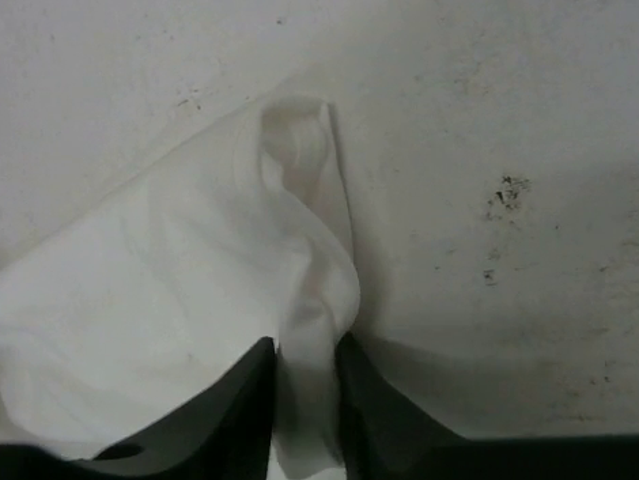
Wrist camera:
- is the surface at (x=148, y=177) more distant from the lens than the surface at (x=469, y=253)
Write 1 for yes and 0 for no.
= 1
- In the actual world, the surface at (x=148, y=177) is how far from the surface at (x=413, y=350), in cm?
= 11.3
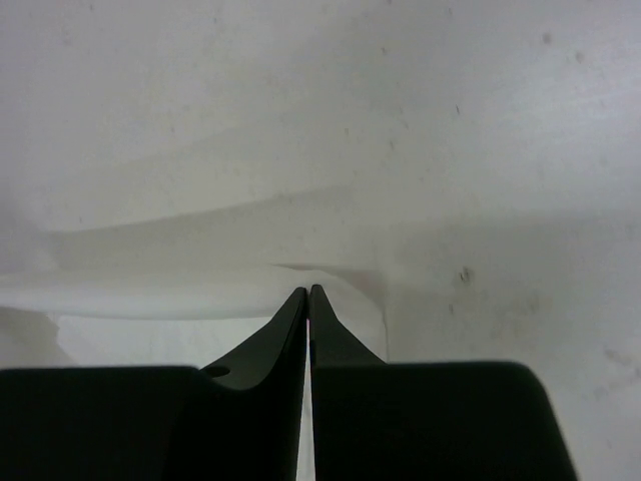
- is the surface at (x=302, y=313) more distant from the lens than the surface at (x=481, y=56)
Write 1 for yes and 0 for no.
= 0
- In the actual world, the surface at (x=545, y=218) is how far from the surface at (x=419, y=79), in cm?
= 8.8
